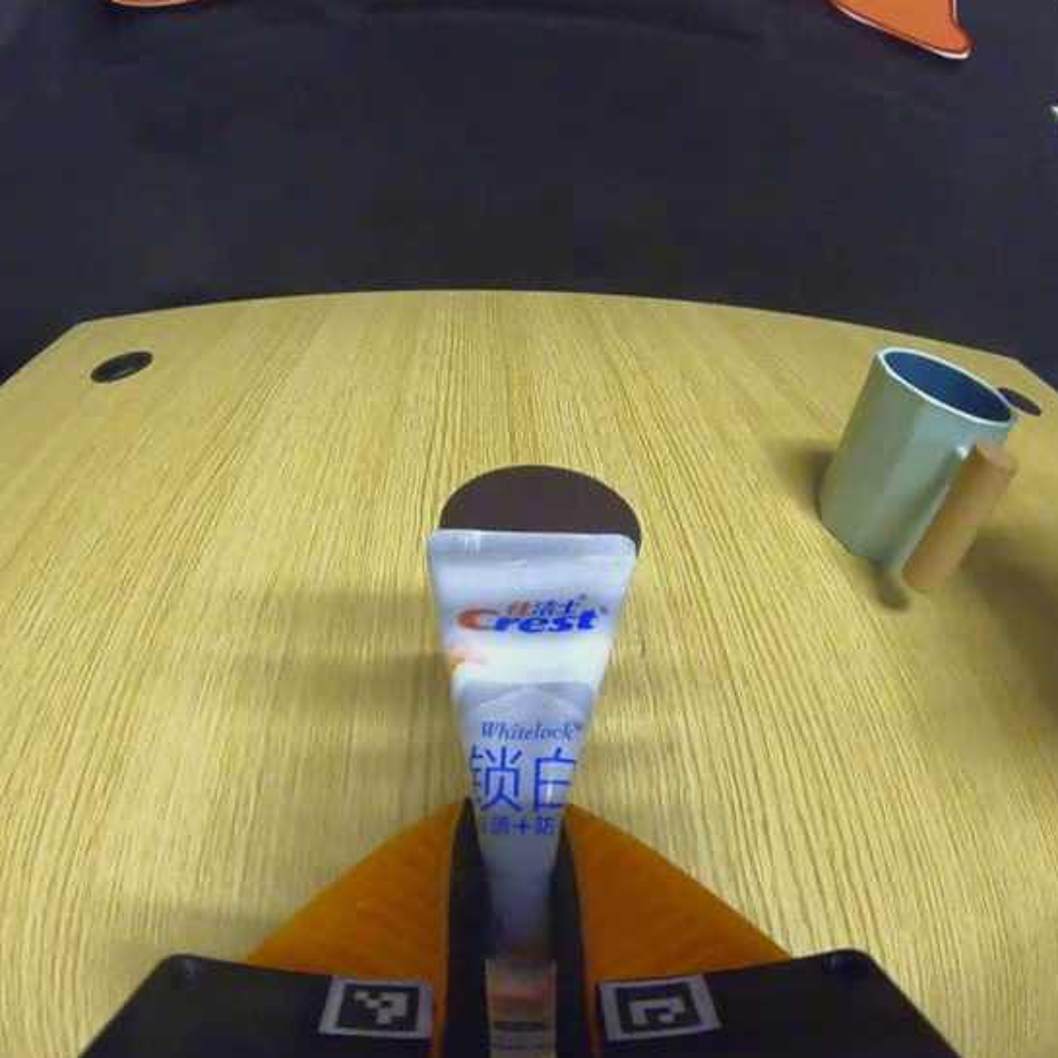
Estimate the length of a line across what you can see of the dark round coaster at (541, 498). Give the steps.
True size: about 9.2 cm
Opposite edges: (452, 495), (630, 506)
Size in pixels = sqrt((630 - 452)^2 + (506 - 495)^2) = 178 px
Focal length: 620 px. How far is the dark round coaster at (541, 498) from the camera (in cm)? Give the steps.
Distance = focal length * true size / size in pixels = 620 * 9.2 / 178 = 32.0 cm
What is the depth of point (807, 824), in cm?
18.9
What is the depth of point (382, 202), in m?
0.456
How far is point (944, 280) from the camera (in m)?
0.500
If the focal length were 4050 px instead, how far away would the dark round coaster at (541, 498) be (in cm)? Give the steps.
Distance = focal length * true size / size in pixels = 4050 * 9.2 / 178 = 209.3 cm
